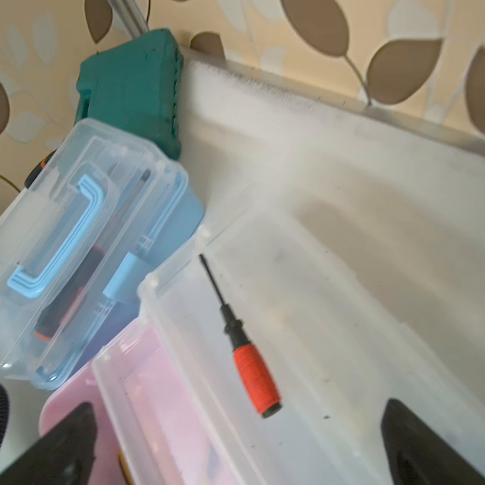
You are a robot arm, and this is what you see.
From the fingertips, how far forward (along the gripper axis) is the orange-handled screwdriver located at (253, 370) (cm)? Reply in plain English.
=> Looks like 7.5 centimetres.
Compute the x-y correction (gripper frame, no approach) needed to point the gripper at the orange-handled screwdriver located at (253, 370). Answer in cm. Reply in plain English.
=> It's 1.5 centimetres to the right and 5.7 centimetres down in the gripper's frame.
